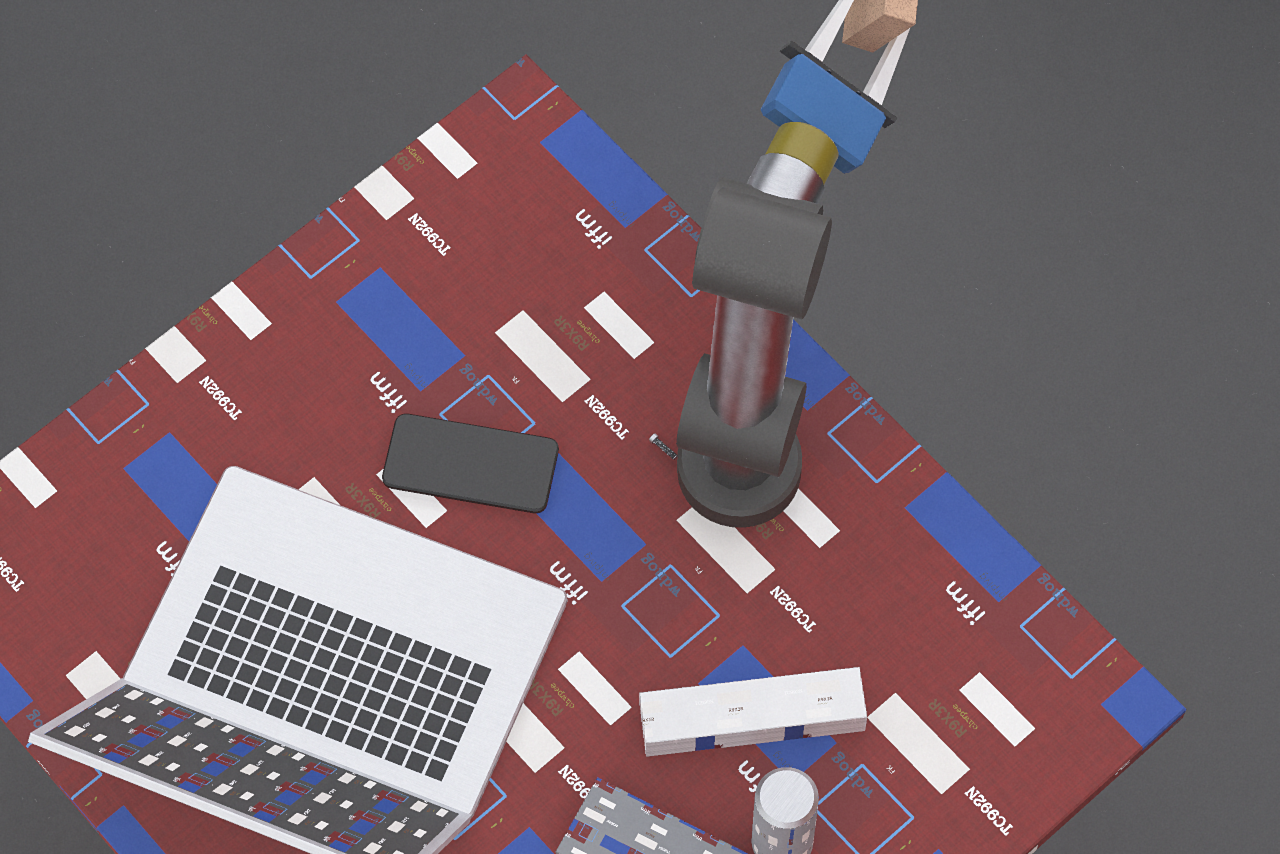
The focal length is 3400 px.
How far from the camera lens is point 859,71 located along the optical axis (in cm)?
413.7

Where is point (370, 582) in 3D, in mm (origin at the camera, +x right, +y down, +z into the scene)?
(-240, 138, 3025)

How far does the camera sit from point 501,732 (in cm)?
296.8

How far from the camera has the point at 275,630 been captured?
300.8 centimetres

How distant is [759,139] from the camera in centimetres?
410.1

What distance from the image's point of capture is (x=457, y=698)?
9.780ft

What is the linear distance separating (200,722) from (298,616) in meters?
0.14

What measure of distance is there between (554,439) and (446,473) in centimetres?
10.4

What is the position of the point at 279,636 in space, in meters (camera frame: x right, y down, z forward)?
(-0.319, 0.185, 3.004)

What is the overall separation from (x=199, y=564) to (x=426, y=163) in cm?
45.2

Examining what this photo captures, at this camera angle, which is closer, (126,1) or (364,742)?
(364,742)

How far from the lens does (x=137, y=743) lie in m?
2.85

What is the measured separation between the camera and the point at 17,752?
3.80 meters

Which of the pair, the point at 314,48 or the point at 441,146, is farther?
the point at 314,48

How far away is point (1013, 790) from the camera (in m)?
2.96

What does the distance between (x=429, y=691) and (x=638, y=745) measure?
0.19m

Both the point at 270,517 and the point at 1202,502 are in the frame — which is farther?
the point at 1202,502
